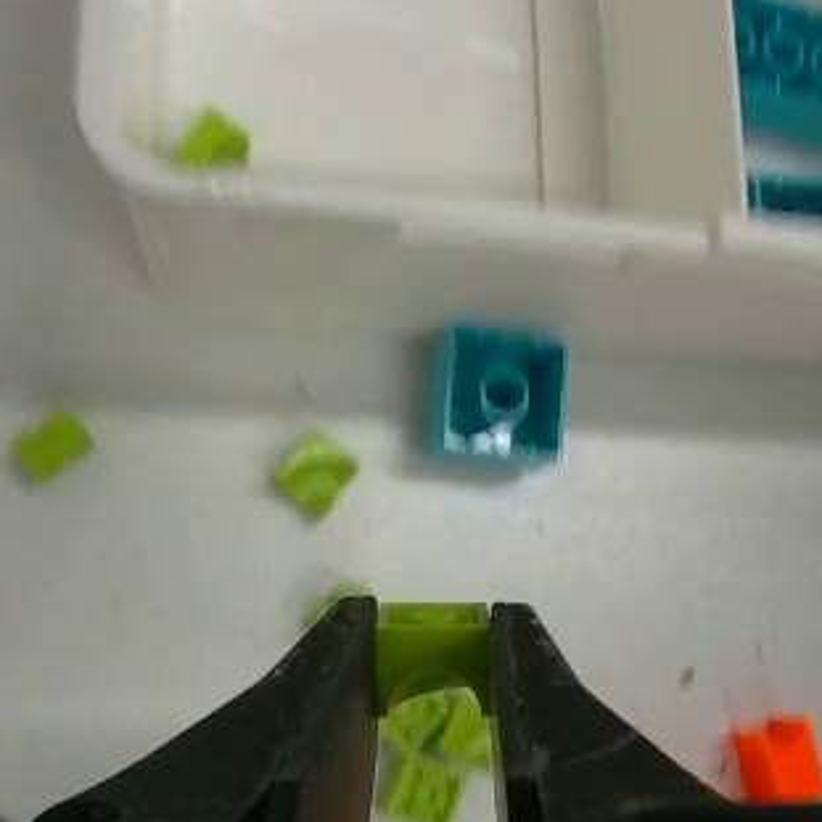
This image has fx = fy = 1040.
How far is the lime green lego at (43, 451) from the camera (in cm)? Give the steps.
Physical span: about 1.8 cm
Edges: (18, 469), (83, 424)
Span in the image = sqrt((83 - 18)^2 + (469 - 424)^2) = 79 px
Depth = focal length * physical span / span in the image = 1040 * 1.8 / 79 = 23.7 cm
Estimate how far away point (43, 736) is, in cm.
23.4
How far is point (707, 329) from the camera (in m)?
0.267
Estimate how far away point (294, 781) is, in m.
0.082
